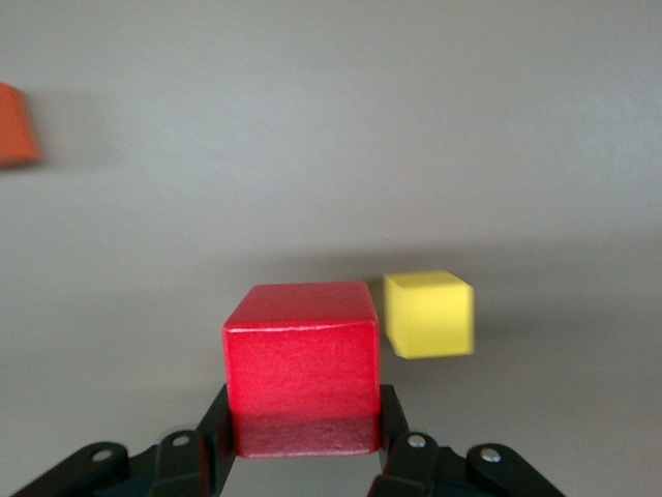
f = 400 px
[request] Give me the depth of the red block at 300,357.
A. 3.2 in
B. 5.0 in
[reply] B
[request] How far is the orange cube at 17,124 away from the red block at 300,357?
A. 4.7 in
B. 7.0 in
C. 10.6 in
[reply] C
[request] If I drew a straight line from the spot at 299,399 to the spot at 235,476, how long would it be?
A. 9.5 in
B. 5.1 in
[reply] A
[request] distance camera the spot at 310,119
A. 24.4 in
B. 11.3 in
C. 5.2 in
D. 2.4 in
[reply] B
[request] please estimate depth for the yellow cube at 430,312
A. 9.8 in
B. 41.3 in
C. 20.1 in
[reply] A
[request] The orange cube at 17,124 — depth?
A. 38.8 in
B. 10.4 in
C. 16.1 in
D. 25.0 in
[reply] B
